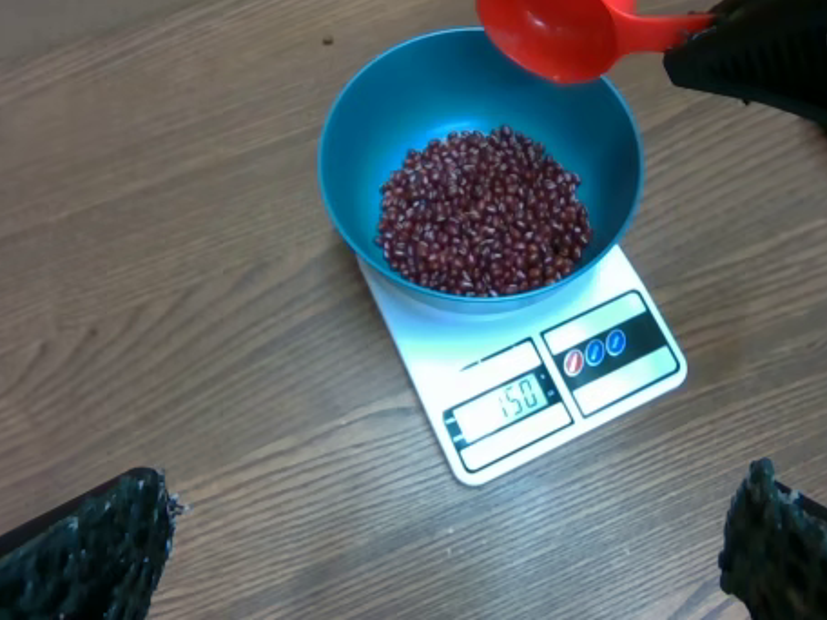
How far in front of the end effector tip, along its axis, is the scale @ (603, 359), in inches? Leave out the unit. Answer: 8.9
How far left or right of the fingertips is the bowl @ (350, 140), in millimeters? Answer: left 60
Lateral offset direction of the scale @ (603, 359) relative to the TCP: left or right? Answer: right
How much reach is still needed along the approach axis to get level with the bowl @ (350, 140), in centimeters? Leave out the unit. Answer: 26.3
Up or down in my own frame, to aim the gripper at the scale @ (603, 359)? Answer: down
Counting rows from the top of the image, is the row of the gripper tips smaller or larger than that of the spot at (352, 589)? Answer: smaller
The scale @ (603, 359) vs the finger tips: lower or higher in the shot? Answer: higher
